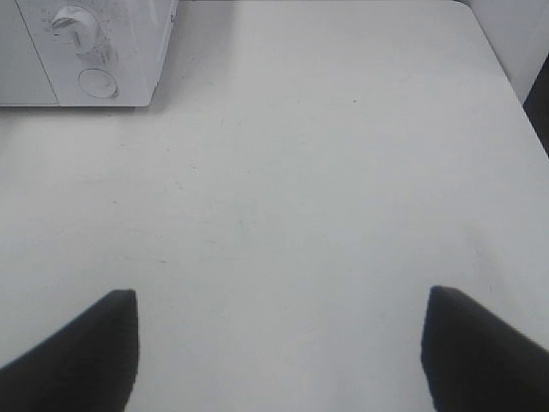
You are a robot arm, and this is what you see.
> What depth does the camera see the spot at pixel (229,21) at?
around 645 millimetres
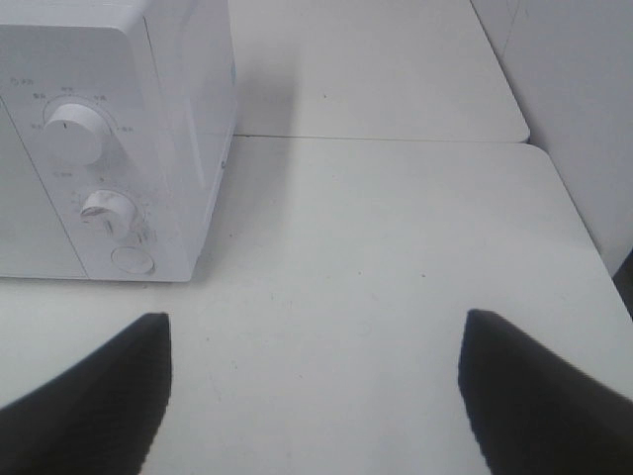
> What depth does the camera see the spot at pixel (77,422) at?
around 74 millimetres
